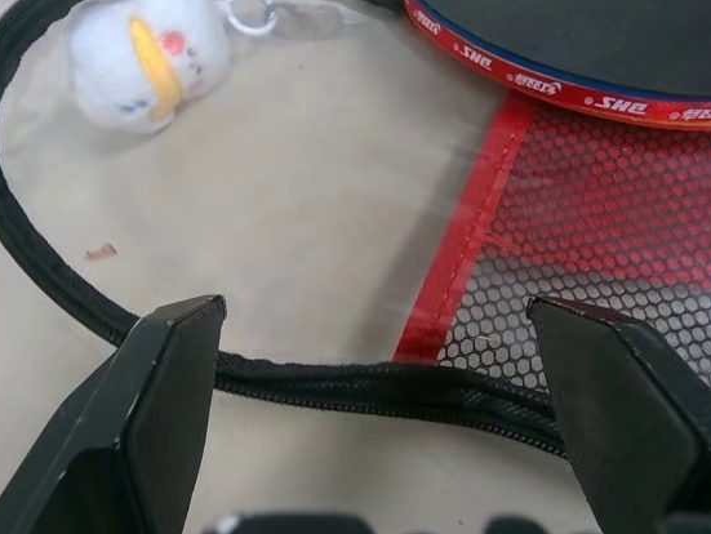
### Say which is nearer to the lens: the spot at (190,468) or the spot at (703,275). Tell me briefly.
Closer: the spot at (190,468)

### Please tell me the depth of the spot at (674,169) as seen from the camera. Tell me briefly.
The spot at (674,169) sits about 14.9cm away.

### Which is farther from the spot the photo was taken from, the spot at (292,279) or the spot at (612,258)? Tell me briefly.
The spot at (292,279) is further.

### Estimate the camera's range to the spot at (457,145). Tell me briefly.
The depth is 17.9cm.

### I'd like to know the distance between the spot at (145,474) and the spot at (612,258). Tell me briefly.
Looks like 12.4cm.

